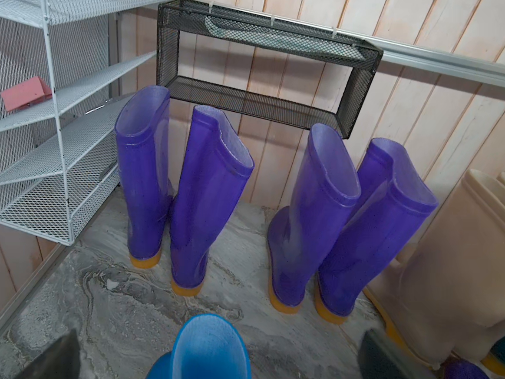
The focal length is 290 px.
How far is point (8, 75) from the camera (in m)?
0.361
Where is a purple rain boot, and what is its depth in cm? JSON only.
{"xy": [303, 231], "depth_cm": 39.7}
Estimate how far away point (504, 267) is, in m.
0.326
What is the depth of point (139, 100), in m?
0.419
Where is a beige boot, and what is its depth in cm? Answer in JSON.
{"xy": [489, 260], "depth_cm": 34.3}
